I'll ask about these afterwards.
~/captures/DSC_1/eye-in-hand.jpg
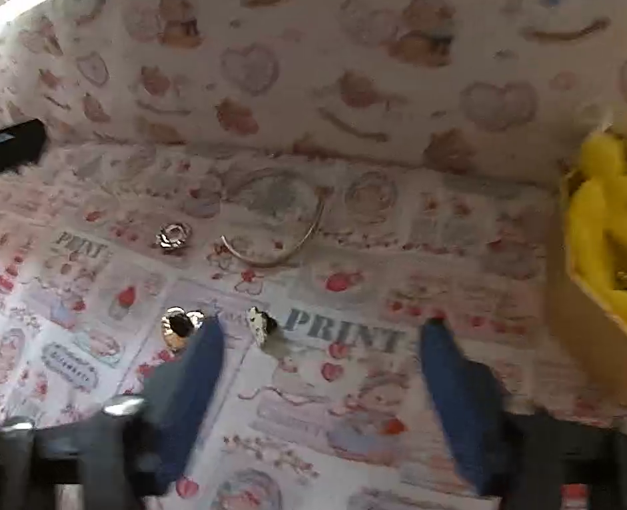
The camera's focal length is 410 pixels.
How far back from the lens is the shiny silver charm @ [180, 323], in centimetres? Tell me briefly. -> 18.7 centimeters from the camera.
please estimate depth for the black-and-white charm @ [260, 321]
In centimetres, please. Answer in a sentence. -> It's about 17.6 centimeters away.
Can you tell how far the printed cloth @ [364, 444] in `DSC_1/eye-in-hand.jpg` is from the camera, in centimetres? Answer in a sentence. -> The camera is 14.2 centimeters from the printed cloth @ [364, 444] in `DSC_1/eye-in-hand.jpg`.
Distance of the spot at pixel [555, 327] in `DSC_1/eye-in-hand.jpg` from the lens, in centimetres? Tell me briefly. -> Roughly 14.7 centimeters.
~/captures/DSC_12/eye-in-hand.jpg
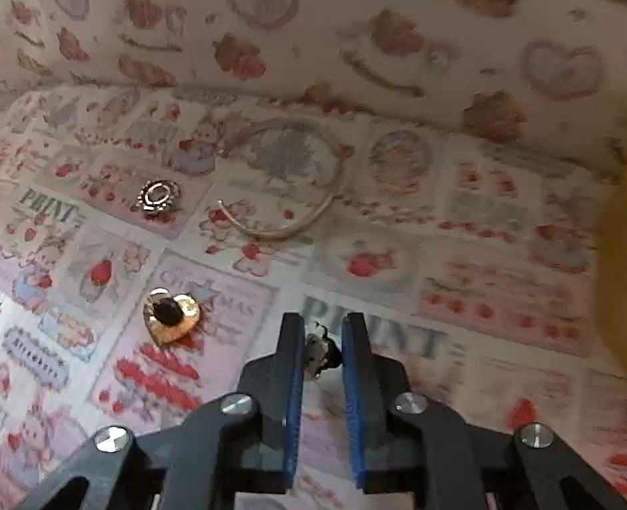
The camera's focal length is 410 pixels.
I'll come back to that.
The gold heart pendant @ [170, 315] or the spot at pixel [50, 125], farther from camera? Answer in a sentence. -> The spot at pixel [50, 125] is farther.
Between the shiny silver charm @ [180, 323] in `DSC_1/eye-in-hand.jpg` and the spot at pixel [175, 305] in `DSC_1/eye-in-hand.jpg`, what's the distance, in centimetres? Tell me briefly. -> Around 1.3 centimeters, point to point.
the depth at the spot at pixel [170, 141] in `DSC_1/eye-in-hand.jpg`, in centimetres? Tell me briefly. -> 27.8 centimeters or so.
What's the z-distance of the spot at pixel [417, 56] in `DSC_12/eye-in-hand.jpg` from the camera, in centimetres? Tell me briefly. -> Approximately 15.4 centimeters.
